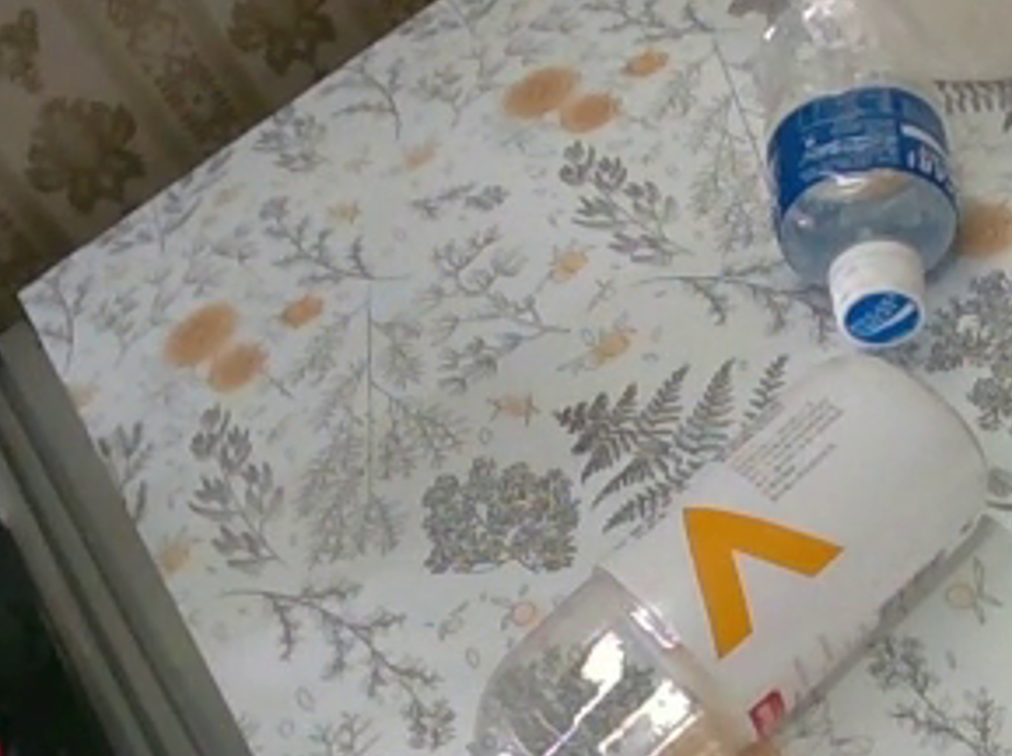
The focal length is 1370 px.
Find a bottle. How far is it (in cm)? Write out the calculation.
Location: (716, 621)
Endpoints: (618, 555), (775, 724)
Size in pixels = sqrt((775 - 618)^2 + (724 - 555)^2) = 231 px
Physical size ≈ 6.2 cm
Distance = focal length * physical size / size in pixels = 1370 * 6.2 / 231 = 36.8 cm
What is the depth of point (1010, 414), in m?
0.443
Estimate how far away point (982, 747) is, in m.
0.373
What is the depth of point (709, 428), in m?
0.488
